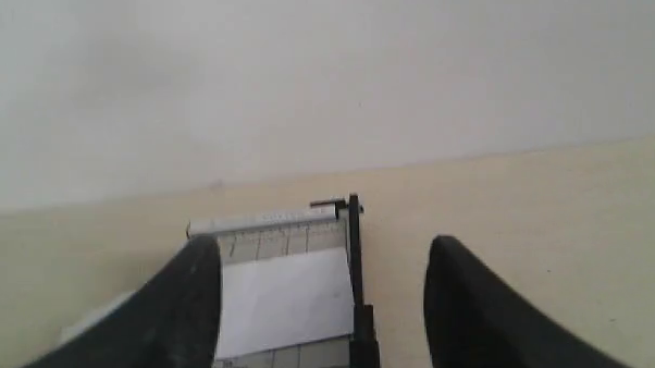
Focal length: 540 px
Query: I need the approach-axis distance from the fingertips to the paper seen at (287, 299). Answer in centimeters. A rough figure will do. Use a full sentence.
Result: Along where the gripper points, the separation between its tips and the paper seen at (287, 299) is 29 centimeters.
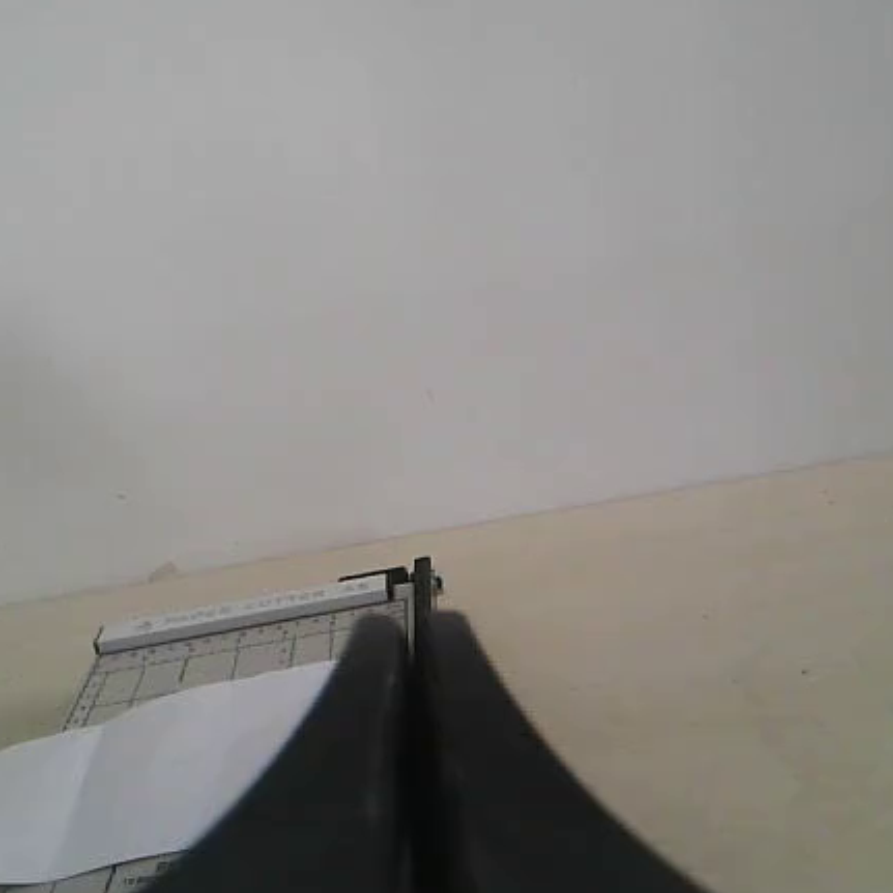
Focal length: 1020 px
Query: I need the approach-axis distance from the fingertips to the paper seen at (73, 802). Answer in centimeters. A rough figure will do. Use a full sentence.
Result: Along where the gripper points, the separation between its tips and the paper seen at (73, 802) is 27 centimeters.
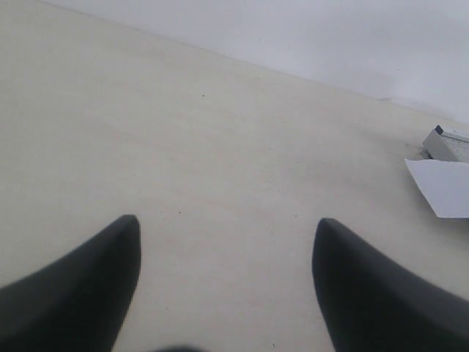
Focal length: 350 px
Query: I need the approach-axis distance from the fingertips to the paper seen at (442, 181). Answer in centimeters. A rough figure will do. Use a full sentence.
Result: Along where the gripper points, the separation between its tips and the paper seen at (442, 181) is 32 centimeters.
